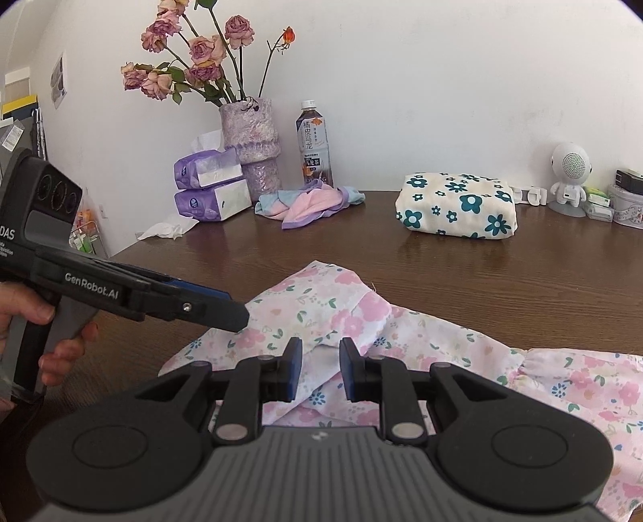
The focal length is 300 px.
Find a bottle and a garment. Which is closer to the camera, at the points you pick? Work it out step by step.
Bottle: at (311, 125), depth: about 57.1 cm
Garment: at (309, 203), depth: about 50.8 cm
Depths: 50.8 < 57.1
Closer to the camera: garment
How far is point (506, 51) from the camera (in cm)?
37.1
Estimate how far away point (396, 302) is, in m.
0.264
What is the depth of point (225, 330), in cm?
17.9
